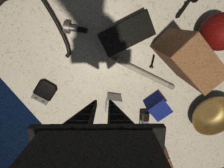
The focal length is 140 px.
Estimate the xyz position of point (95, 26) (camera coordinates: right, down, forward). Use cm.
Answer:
(-2.8, -9.4, 22.5)

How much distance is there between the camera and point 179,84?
0.915 ft

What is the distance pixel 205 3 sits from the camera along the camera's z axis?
22.0 centimetres

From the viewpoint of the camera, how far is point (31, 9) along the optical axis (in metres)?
0.210

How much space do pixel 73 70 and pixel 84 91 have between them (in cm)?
4.7

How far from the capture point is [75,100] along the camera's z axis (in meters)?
0.279

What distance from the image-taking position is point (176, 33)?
7.78 inches

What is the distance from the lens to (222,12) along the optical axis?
197mm

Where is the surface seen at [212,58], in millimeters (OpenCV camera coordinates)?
(123, -32, 173)

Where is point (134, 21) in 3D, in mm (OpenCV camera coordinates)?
(33, -91, 202)

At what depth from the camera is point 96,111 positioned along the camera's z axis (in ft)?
0.960

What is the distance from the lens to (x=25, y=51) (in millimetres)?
235

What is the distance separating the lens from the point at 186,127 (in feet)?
1.068

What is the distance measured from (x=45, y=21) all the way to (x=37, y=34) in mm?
25
